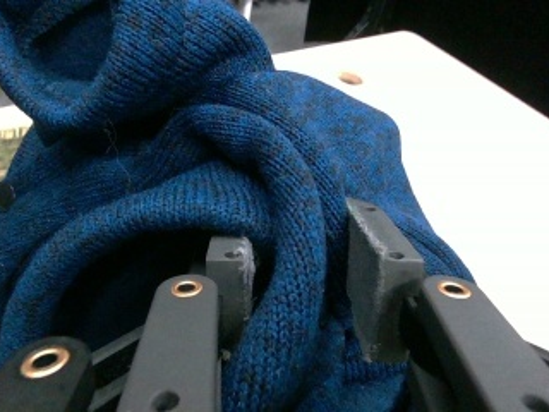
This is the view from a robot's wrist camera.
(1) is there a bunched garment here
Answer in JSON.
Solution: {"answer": true}
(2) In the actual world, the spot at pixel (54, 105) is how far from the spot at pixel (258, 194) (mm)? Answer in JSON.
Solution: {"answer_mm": 56}
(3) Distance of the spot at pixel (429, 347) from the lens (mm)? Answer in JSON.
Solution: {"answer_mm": 68}
